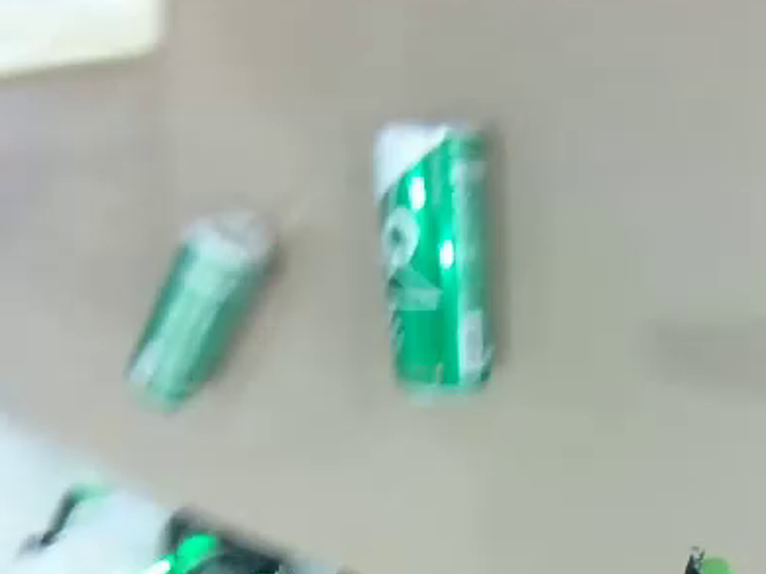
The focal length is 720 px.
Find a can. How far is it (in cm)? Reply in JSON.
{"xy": [431, 164], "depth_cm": 30.9}
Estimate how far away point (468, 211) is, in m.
0.320
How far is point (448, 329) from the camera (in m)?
0.332
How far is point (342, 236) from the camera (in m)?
0.393
